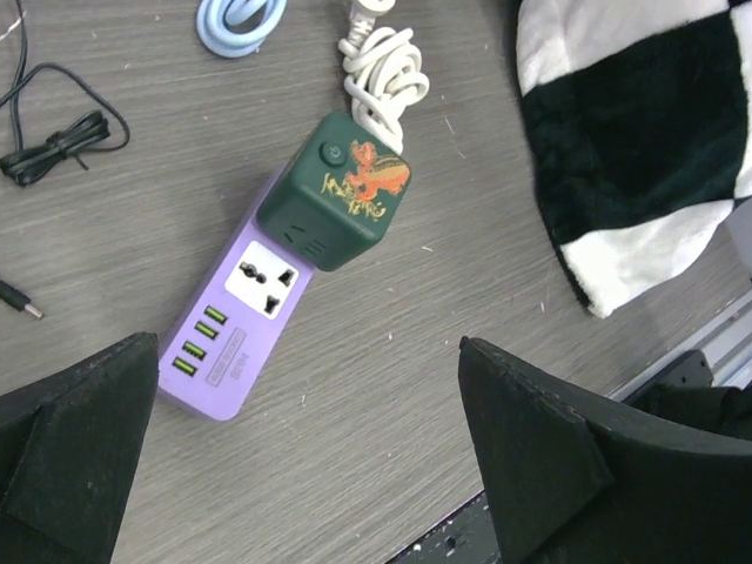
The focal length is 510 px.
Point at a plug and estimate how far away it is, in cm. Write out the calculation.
Position in the image: (221, 341)
Endpoints: (206, 277), (286, 321)
Apparent span = √((286 - 206)² + (321 - 277)²) = 91 px
Physical span ≈ 5.1 cm
Depth = focal length · physical span / apparent span = 510 · 5.1 / 91 = 28.6 cm
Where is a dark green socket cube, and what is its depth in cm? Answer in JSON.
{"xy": [331, 202], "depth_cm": 24.2}
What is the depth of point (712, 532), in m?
0.057
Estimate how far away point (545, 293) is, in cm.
43.2
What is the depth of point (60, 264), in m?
0.268
